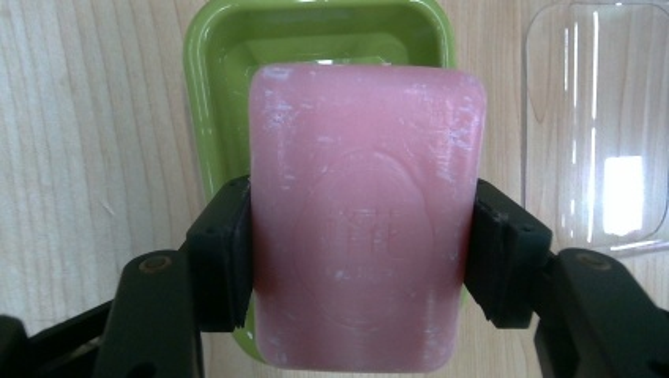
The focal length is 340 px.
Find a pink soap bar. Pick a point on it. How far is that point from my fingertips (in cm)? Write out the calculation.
Where the fingertips would meet: at (361, 208), depth ≈ 11.2 cm
Pink soap bar: at (365, 129), depth ≈ 6.7 cm
Ahead = object depth − fingertip depth = 6.7 − 11.2 = -4.5 cm
Right of the fingertips ≈ -0.3 cm
Down from the fingertips ≈ -1.8 cm
Total distance = √(ahead² + right² + down²) = √((-4.5)² + (-0.3)² + (-1.8)²) = 4.9 cm
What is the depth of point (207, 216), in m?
0.070
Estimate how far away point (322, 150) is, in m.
0.068
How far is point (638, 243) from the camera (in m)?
0.198
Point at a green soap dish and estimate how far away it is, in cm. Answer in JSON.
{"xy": [246, 35], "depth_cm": 11.9}
